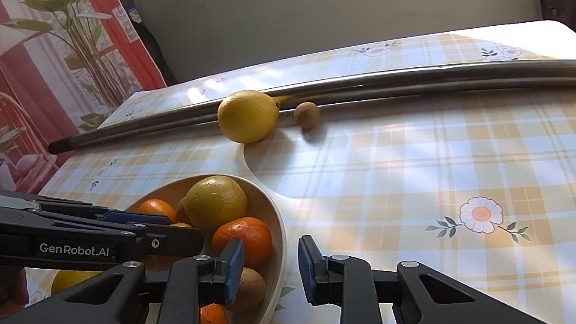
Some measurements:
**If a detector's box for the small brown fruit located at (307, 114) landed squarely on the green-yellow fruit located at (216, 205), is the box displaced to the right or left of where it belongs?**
left

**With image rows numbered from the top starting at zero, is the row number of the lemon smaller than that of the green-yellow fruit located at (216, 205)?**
yes

